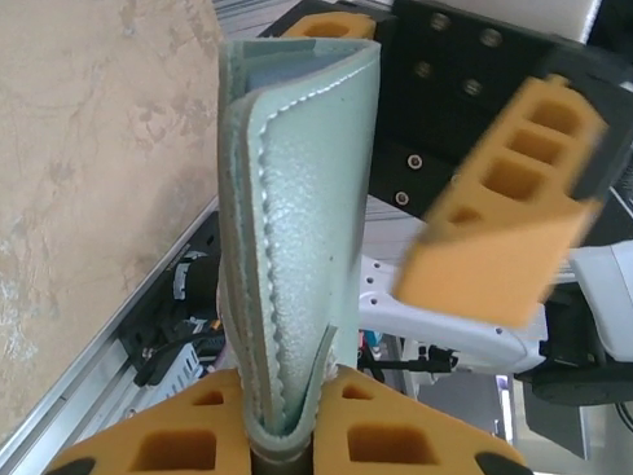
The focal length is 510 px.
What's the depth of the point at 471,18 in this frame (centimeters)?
13.4 cm from the camera.
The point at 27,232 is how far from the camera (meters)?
I'd estimate 0.330 m.
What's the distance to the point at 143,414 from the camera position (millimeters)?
Approximately 74 mm.
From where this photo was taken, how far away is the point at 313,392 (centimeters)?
Its depth is about 8.0 cm.
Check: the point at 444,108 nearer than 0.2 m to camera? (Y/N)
Y.
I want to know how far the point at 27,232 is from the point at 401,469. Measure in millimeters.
339 mm or so.
